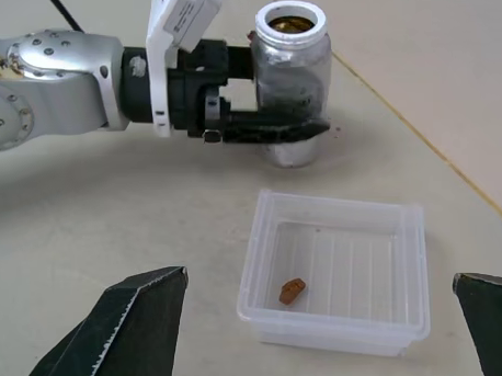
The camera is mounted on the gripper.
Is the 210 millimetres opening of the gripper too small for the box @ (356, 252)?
no
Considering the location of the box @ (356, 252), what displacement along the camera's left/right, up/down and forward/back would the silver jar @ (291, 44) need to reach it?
46 millimetres to the right, 136 millimetres down and 23 millimetres forward
